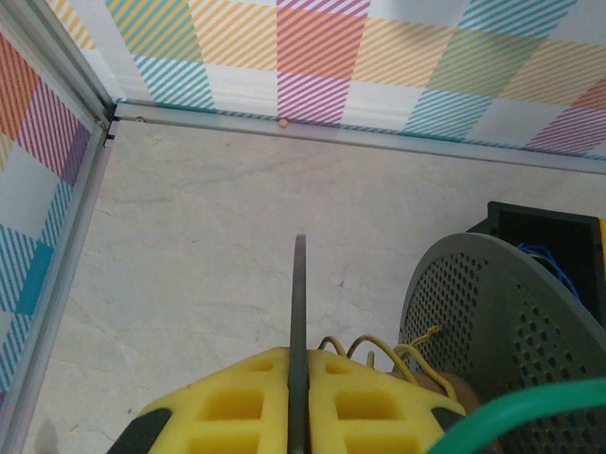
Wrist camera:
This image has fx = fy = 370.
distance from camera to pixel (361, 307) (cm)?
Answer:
43.3cm
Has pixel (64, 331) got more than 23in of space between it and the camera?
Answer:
nope
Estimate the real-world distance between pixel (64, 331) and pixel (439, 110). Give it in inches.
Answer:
20.4in
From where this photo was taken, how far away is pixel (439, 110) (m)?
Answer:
0.471m
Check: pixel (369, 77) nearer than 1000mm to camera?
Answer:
yep
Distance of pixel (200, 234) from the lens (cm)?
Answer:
45.2cm
